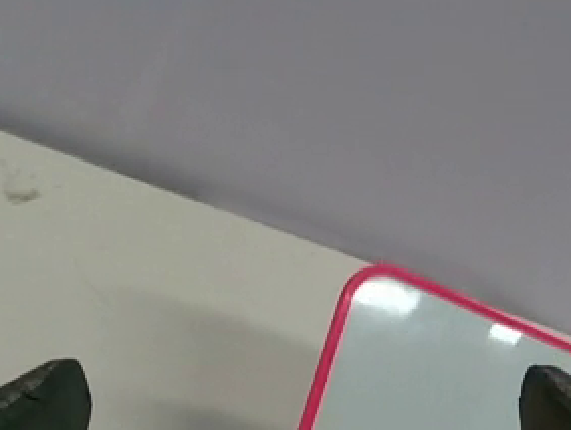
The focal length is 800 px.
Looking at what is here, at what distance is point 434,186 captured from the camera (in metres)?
0.697

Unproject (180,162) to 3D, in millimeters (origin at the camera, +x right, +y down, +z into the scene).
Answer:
(-86, -42, 666)

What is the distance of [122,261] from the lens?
0.597m

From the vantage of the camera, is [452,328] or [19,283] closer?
[452,328]

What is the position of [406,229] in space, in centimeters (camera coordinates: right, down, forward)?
(11.3, 1.4, 73.6)

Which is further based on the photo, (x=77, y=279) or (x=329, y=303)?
(x=329, y=303)

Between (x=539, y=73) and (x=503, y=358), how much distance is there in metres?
0.254

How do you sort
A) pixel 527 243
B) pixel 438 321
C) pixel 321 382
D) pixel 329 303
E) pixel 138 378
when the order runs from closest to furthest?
pixel 321 382, pixel 438 321, pixel 138 378, pixel 329 303, pixel 527 243

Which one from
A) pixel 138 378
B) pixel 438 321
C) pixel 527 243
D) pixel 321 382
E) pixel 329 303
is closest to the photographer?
pixel 321 382

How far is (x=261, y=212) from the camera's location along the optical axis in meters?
0.713

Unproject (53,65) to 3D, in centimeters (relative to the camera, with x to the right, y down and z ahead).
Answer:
(-16.7, -10.7, 59.4)

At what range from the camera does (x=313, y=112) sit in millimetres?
633

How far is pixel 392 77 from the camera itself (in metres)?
0.612

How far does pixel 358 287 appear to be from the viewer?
42.8 centimetres

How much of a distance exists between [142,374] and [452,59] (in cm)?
32.3

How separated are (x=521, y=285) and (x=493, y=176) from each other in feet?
0.555

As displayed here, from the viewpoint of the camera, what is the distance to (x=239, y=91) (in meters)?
0.616

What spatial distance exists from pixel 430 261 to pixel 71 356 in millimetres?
381

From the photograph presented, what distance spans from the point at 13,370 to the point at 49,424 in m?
0.393

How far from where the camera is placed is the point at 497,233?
747mm

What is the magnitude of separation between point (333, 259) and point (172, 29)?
260 mm

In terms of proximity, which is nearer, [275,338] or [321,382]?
[321,382]

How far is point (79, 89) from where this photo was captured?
2.000 ft
